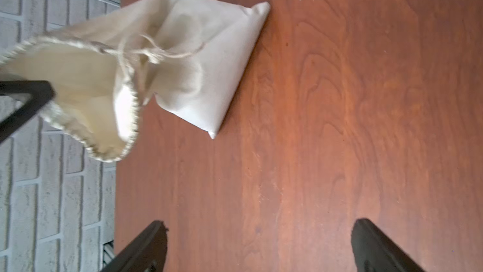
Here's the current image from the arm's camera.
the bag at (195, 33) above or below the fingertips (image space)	above
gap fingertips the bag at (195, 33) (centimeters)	24
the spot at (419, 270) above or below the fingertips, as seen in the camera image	below
